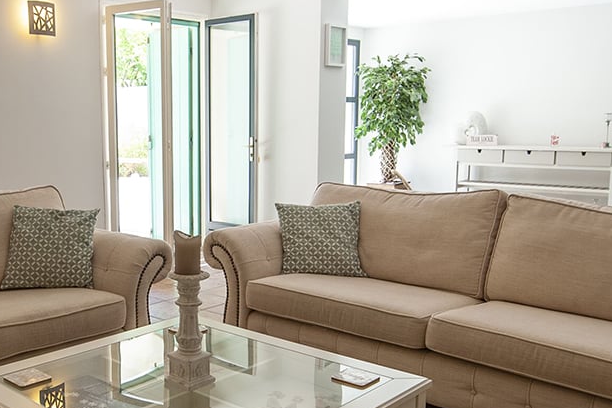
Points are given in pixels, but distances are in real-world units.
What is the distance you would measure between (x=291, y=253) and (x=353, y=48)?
6665 mm

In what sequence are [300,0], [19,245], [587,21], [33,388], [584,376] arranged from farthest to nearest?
[587,21], [300,0], [19,245], [584,376], [33,388]

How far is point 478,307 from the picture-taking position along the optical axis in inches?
123

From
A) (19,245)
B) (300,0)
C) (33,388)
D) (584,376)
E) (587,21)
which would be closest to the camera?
(33,388)

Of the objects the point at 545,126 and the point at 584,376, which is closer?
the point at 584,376

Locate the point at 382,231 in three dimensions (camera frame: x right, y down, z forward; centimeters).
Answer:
(36, 15, 367)

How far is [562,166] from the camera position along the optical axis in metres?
8.53

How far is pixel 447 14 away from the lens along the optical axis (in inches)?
351

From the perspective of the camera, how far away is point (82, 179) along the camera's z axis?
5076 millimetres

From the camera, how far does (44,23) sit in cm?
471

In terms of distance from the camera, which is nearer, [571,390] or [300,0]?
[571,390]

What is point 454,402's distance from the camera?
2.92 metres

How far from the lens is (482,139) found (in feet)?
29.8

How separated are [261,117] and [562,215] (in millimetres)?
3182

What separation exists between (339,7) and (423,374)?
12.1 ft

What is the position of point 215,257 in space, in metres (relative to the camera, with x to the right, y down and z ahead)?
(-0.48, 0.28, 3.50)

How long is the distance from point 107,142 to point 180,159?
0.82 metres

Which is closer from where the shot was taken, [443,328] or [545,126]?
[443,328]

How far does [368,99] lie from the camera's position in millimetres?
9046

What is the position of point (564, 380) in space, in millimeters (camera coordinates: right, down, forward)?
(873, 627, 2649)

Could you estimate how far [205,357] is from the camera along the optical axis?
6.73ft

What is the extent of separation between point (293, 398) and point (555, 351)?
1176mm

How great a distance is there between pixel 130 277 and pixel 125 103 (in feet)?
8.14
